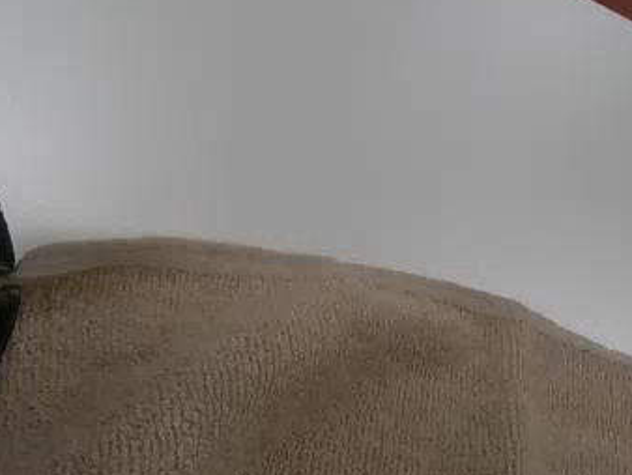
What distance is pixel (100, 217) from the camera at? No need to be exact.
Approximately 223mm.
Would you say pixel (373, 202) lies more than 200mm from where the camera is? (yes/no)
yes
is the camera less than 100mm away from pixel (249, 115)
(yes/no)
no
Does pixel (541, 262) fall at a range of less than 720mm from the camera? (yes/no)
yes
